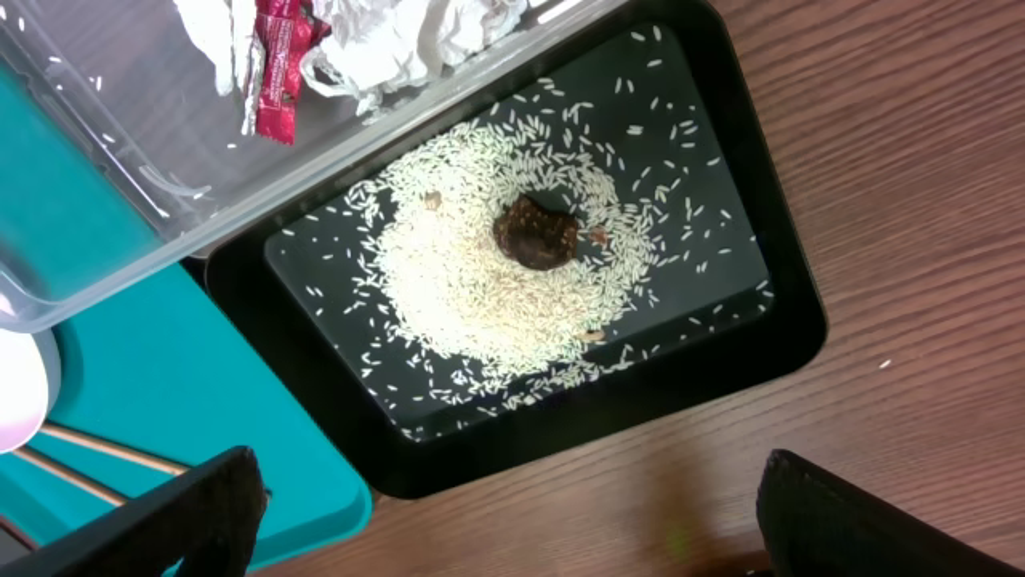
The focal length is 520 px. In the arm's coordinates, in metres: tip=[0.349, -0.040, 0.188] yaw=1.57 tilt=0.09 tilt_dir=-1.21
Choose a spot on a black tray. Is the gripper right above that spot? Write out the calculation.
Black tray: at (695, 374)
Where the gripper would land: (541, 189)
Error right in the picture ≈ 0.089 m
Error up in the picture ≈ -0.097 m
Picture right, in the arm's axes = (cos(yaw), sin(yaw)) = (cos(1.57), sin(1.57)) = (0.001, 1.000)
Picture up, in the arm's axes = (-sin(yaw), cos(yaw)) = (-1.000, 0.001)
Move = error right × picture right + error up × picture up = 0.089 × (0.001, 1.000) + (-0.097) × (-1.000, 0.001) = (0.097, 0.089) m
New position = tip + move = (0.349, -0.040) + (0.097, 0.089) = (0.446, 0.049) m
Distance to move = √(0.097² + 0.089²) = 0.132 m
Lined up (within 0.02 m)? 0.132 ≥ 0.02, so no
